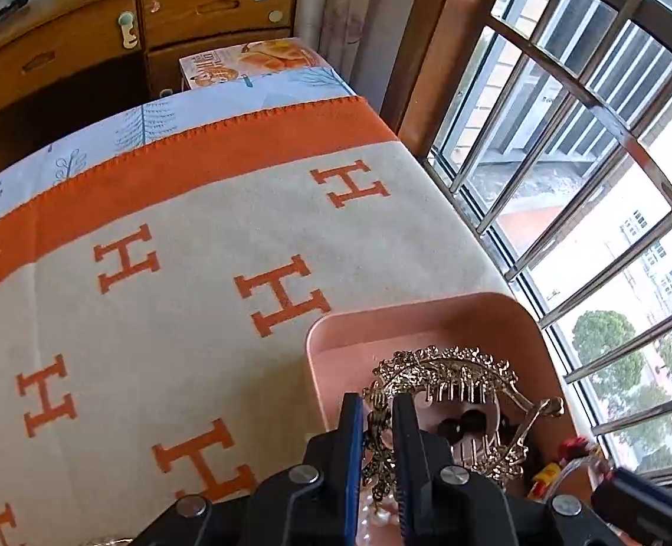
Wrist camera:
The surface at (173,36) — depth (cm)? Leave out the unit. 60.5
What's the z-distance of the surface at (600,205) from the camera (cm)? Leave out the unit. 43.3
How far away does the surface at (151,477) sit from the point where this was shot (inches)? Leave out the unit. 6.0
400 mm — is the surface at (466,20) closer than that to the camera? No
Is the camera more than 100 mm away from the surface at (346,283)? Yes
